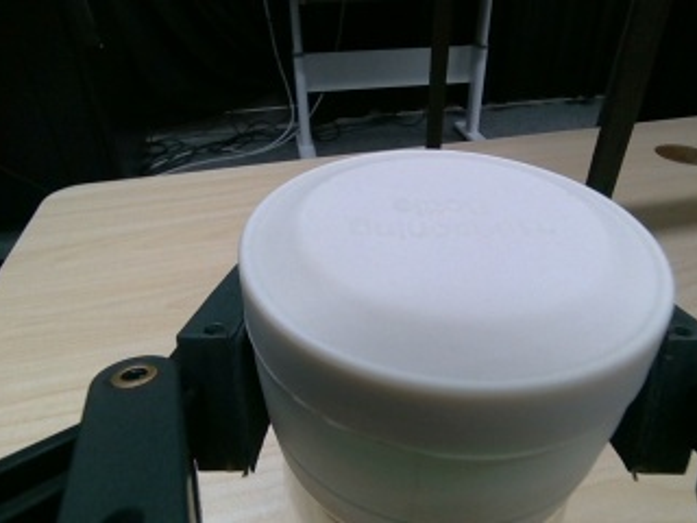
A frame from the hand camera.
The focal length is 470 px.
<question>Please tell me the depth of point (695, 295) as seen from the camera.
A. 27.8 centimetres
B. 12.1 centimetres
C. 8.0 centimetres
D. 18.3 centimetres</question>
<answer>A. 27.8 centimetres</answer>
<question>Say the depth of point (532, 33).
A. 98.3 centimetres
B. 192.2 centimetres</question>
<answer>B. 192.2 centimetres</answer>
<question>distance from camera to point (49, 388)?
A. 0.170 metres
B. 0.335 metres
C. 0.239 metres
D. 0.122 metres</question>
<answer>C. 0.239 metres</answer>
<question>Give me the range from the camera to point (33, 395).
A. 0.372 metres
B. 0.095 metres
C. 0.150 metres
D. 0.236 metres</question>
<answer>D. 0.236 metres</answer>
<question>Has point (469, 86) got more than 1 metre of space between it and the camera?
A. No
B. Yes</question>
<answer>B. Yes</answer>
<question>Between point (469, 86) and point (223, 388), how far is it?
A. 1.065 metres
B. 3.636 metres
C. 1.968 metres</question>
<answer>C. 1.968 metres</answer>
